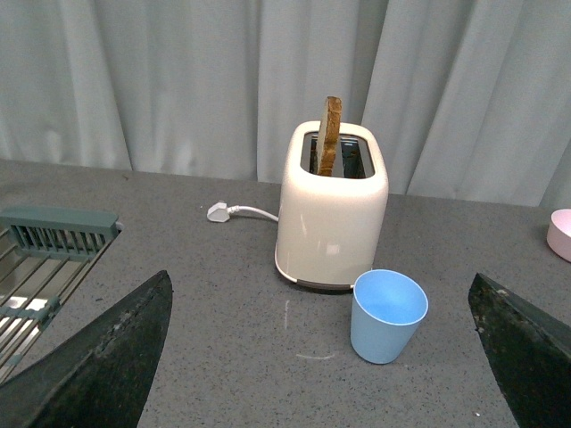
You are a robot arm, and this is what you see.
For the fingertips to be even with the cup at x=389, y=302, the arm must advance 23.5 centimetres.
To face the cup at x=389, y=302 head-on, the hand should translate 11.3 centimetres to the right and 22.8 centimetres down.
